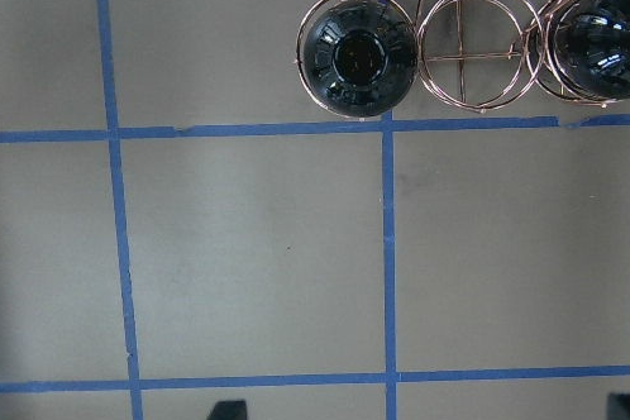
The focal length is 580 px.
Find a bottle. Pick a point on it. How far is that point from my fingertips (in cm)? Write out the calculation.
Where the fingertips would meet: pixel (424, 409), depth: about 16.0 cm
Bottle: pixel (361, 42), depth: about 26.2 cm
Ahead = object depth - fingertip depth = 26.2 - 16.0 = 10.2 cm
Right of the fingertips: about -2.1 cm
Down from the fingertips: about -12.6 cm
Straight-line distance = sqrt(ahead^2 + right^2 + down^2) = sqrt(10.2^2 + (-2.1)^2 + (-12.6)^2) = 16.3 cm
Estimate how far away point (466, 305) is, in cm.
54.8
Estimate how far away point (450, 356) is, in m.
0.56
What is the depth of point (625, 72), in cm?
34.5
